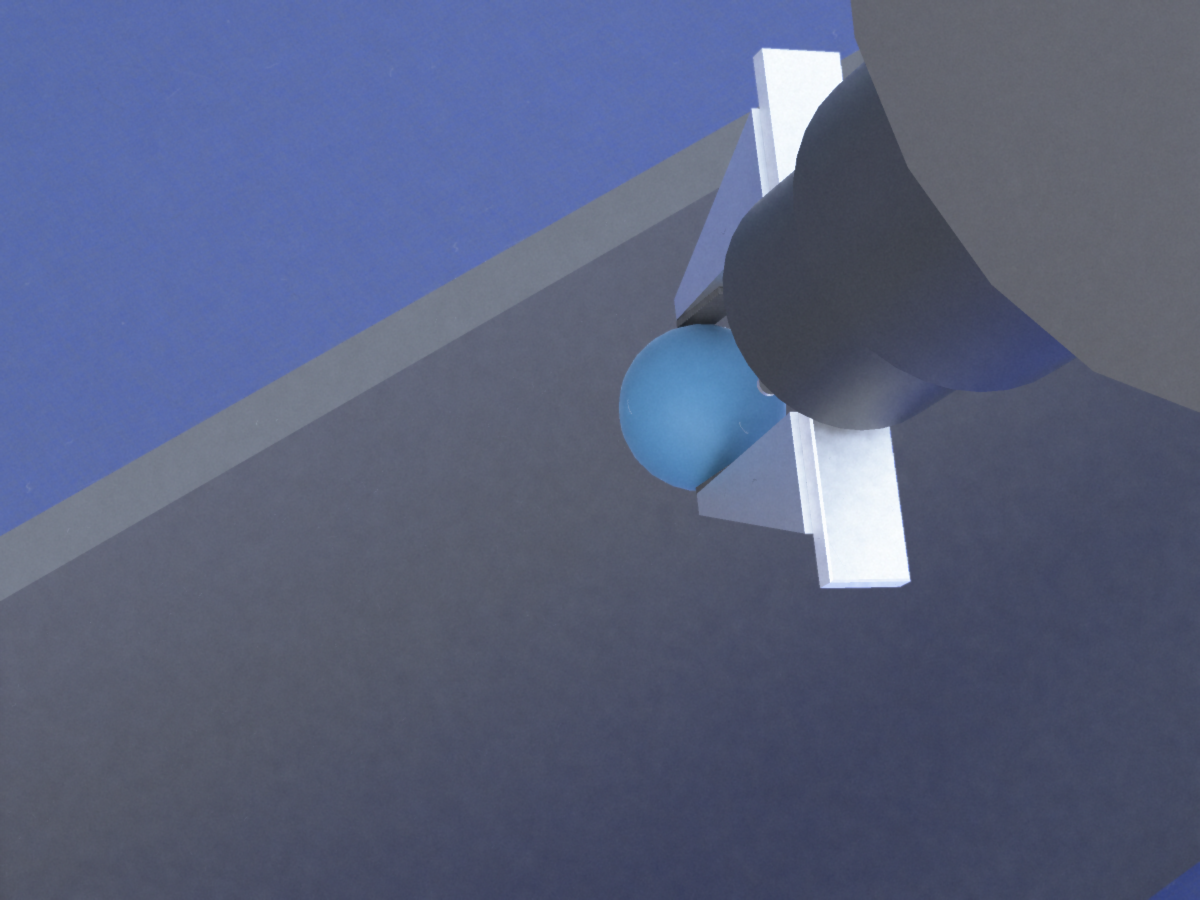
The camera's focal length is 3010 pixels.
Prompt: From where the camera is, is the ball at (693, 405) the more distant one compared to the spot at pixel (1049, 348)?
Response: Yes.

Prompt: From where the camera is, is the spot at pixel (595, 841) the more distant one compared to the spot at pixel (1011, 96)?
Response: Yes.

Prompt: From where the camera is, is the spot at pixel (1007, 63) the more distant one compared to the spot at pixel (792, 527)?
Response: No.

Prompt: What's the range from the camera to the spot at pixel (976, 302)? Report lengths in m.
Response: Around 0.556 meters.

